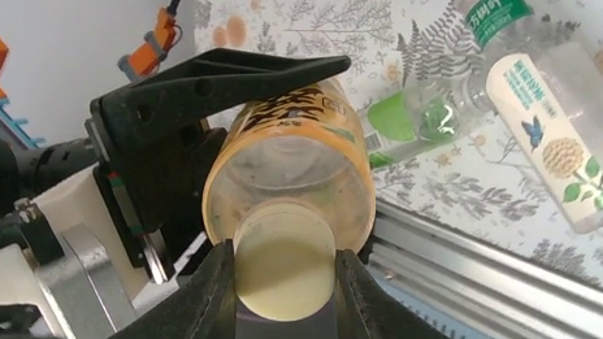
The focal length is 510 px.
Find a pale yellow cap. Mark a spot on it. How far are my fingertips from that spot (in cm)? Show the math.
Where the fingertips would meet: pixel (288, 256), depth: about 14.9 cm
Pale yellow cap: pixel (285, 283), depth: about 14.7 cm
Ahead = object depth - fingertip depth = 14.7 - 14.9 = -0.2 cm
Right of the fingertips: about -0.1 cm
Down from the fingertips: about 0.8 cm
Distance = sqrt(ahead^2 + right^2 + down^2) = sqrt((-0.2)^2 + (-0.1)^2 + 0.8^2) = 0.8 cm
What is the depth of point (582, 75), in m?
0.336
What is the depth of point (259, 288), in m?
0.147
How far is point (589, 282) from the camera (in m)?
0.398
